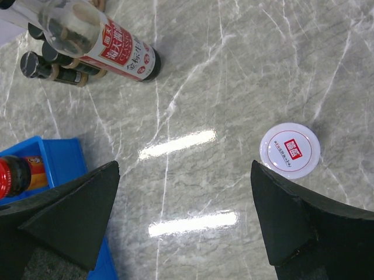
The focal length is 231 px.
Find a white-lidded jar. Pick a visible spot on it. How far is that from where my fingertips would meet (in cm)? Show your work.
Where the fingertips would meet: at (183, 167), depth ≈ 14.9 cm
White-lidded jar: at (290, 149), depth ≈ 24.4 cm
Forward = object depth - fingertip depth = 24.4 - 14.9 = 9.5 cm
Right of the fingertips ≈ 11.1 cm
Down from the fingertips ≈ -0.7 cm
Straight-line distance = √(forward² + right² + down²) = √(9.5² + 11.1² + (-0.7)²) = 14.6 cm
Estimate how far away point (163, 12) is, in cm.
39.5
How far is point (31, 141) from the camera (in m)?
0.388
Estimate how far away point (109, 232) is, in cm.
44.1
